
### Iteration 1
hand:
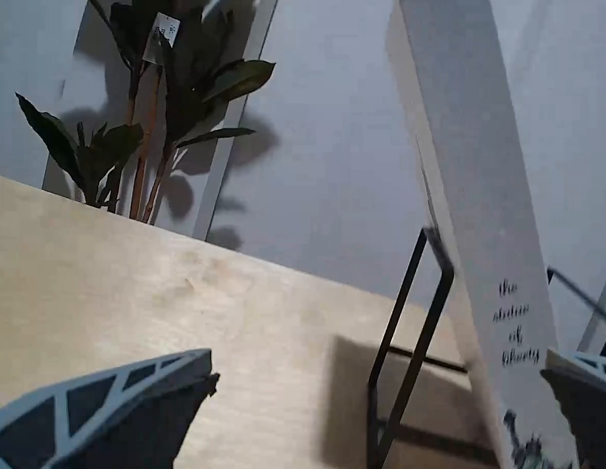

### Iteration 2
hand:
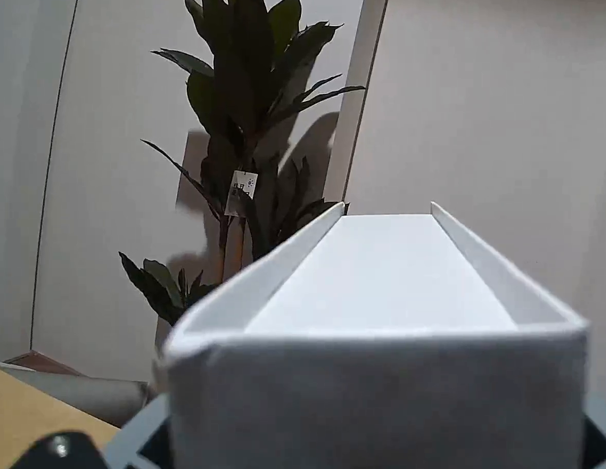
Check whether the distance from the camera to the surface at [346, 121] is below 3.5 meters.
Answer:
Yes.
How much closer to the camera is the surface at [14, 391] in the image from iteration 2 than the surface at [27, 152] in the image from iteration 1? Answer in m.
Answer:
1.07
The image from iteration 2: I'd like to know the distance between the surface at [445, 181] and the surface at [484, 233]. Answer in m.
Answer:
0.21
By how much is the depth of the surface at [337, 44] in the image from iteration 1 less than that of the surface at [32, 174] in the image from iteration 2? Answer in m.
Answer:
0.51
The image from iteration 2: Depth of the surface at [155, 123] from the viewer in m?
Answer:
1.92
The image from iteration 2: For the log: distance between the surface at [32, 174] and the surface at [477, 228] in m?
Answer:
1.77
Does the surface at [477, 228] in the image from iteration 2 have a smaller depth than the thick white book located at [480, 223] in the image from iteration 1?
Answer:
No.
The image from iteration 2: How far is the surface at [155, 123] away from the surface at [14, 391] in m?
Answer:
1.38
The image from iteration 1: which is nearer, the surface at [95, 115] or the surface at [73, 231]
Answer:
surface at [73, 231]
